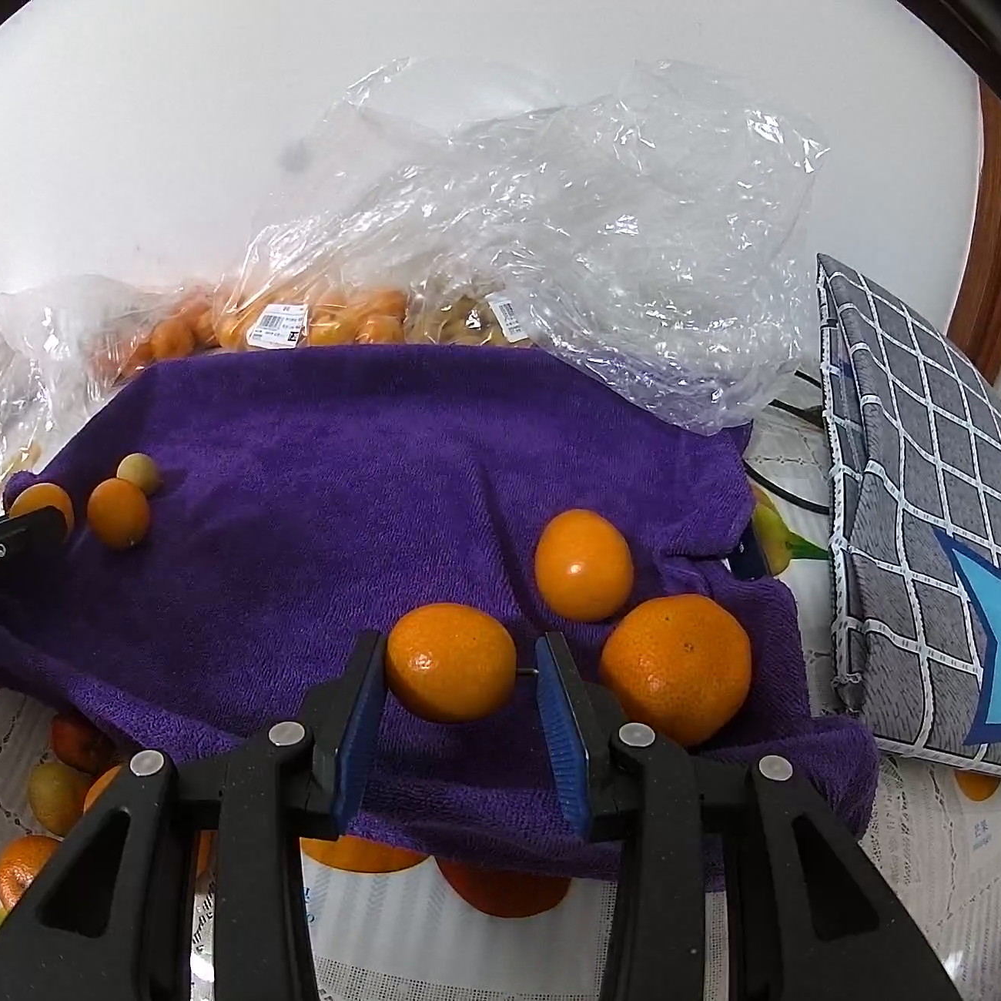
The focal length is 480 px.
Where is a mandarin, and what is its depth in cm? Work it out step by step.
Pixel: (450, 660)
Endpoints: (386, 662), (517, 662)
Apparent size = 517 - 386 = 131 px
Actual size ≈ 3.1 cm
Distance from the camera = focal length * actual size / apparent size = 480 * 3.1 / 131 = 11.4 cm
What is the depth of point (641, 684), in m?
0.11
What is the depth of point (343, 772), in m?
0.07
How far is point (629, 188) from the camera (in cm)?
19.6
